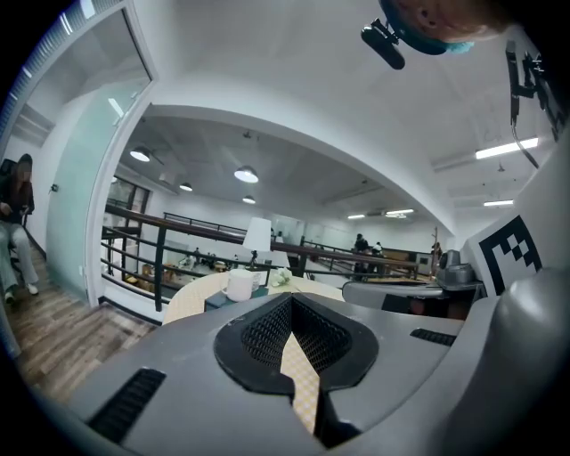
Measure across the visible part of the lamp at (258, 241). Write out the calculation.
Real span ≈ 14.3 cm
Endpoints: (243, 241), (270, 241)
Span in pixels = 270 − 243 = 27 px
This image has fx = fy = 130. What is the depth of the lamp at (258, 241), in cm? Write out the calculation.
Depth = focal length × real span / span in pixels = 130 × 14.3 / 27 = 68.9 cm
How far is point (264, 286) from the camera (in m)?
0.714
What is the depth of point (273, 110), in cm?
113.2
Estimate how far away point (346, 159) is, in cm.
147.8
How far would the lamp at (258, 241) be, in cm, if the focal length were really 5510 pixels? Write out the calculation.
Depth = focal length × real span / span in pixels = 5510 × 14.3 / 27 = 2918.3 cm
